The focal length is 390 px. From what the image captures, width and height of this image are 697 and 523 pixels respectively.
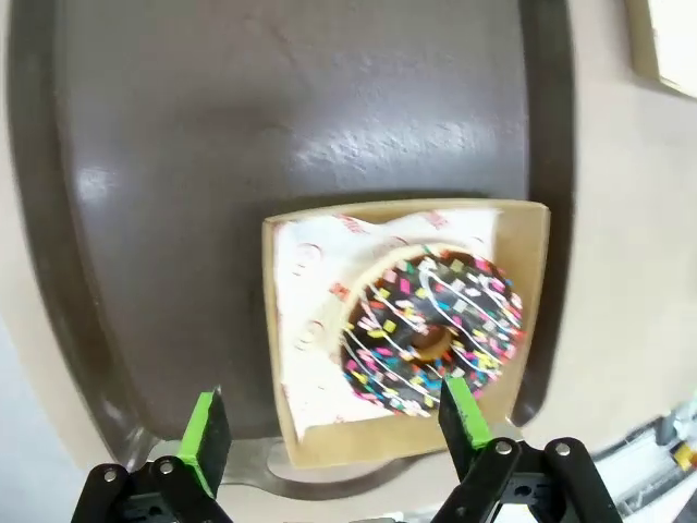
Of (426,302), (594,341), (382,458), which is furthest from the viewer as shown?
(594,341)

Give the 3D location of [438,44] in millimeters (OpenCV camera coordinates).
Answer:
(49, -115, 175)

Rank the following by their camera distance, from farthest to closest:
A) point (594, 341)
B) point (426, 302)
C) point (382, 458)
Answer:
point (594, 341), point (382, 458), point (426, 302)

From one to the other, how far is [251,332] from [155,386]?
0.075m

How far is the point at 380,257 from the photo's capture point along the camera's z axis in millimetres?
182

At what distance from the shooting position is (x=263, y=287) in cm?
20.7

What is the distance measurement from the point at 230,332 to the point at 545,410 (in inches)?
9.77

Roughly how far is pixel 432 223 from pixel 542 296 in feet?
0.307

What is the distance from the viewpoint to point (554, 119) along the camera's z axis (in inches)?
7.08

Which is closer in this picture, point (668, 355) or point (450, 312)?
point (450, 312)

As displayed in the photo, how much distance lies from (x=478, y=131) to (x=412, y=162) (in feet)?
0.135

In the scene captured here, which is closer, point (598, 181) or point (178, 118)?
point (178, 118)

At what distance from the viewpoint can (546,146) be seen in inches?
7.47

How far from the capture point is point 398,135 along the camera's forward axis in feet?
0.620

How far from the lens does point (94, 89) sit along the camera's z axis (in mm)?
160

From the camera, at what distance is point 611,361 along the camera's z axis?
10.77 inches

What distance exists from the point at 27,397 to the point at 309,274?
234 millimetres

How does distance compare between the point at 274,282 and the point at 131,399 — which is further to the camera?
the point at 131,399

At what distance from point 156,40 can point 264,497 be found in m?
0.309

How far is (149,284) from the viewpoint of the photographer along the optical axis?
0.198m

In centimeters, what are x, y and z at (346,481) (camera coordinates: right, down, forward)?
(0.3, 13.4, 22.6)

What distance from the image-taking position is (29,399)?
21.2 centimetres

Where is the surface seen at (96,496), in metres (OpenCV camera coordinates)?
(-0.059, 0.054, 0.070)
